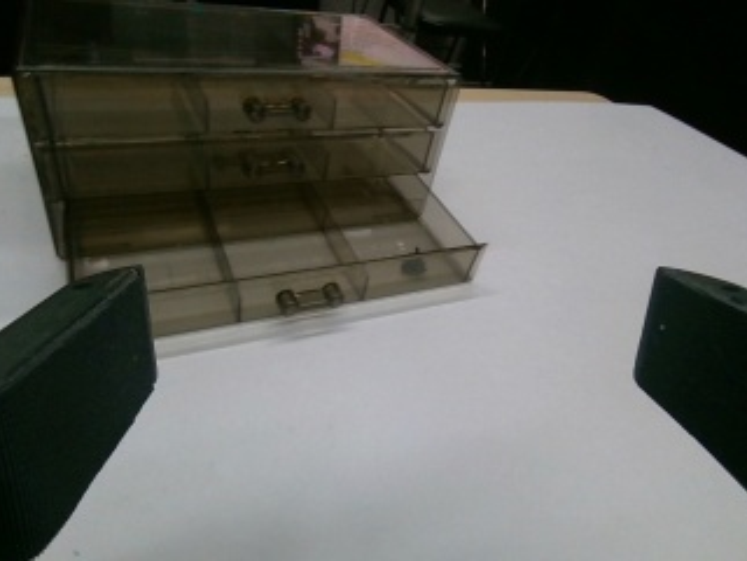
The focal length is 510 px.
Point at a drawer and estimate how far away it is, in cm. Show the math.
Position in the image: (253, 253)
Edge pixels: (71, 270), (474, 240)
Size in pixels = √((474 − 71)² + (270 − 240)²) = 404 px
Actual size ≈ 22.5 cm
Depth = focal length × actual size ÷ size in pixels = 510 × 22.5 ÷ 404 = 28.4 cm
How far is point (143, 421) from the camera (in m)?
0.21
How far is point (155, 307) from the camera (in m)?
0.23
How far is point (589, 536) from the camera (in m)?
0.21
